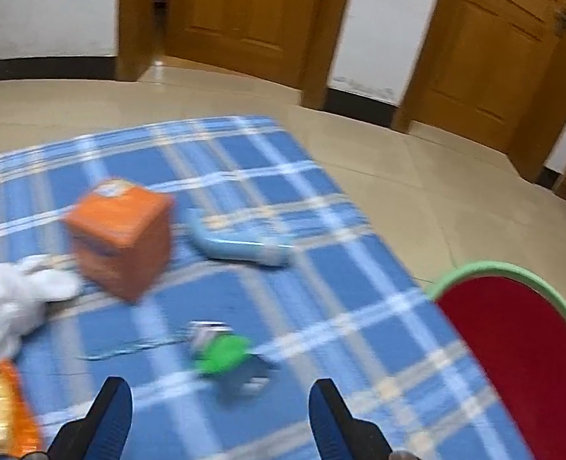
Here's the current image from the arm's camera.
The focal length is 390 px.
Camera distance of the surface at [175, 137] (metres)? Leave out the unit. 0.346
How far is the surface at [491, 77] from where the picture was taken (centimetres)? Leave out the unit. 184.2
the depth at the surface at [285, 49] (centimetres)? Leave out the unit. 183.4
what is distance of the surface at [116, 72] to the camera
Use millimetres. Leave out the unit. 1672
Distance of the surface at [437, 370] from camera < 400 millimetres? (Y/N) Y
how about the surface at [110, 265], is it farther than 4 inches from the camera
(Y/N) Y
